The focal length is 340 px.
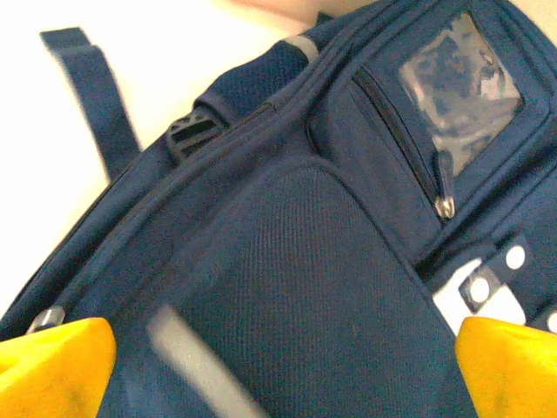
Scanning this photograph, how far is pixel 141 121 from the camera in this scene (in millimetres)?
228

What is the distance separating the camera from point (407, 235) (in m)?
0.20

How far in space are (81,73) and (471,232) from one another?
265 mm

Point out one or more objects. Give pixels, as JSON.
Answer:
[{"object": "backpack", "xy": [348, 287]}]

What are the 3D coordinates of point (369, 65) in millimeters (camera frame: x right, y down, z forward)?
(51, -79, 191)

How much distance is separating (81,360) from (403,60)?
0.701 feet

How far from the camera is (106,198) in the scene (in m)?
0.15

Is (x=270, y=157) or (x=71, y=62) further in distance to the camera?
(x=71, y=62)

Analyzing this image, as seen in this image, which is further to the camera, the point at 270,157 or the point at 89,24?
the point at 89,24

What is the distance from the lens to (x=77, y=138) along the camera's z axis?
0.21 meters

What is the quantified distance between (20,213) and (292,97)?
16.2 cm

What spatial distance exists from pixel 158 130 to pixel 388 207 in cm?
15.8

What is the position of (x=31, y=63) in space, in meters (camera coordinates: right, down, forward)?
(-0.154, -0.090, 0.211)

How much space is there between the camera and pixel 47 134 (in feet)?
0.67

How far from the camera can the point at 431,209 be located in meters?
0.20

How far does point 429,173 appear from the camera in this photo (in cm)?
20.4

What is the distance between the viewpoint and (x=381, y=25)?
19.7 centimetres
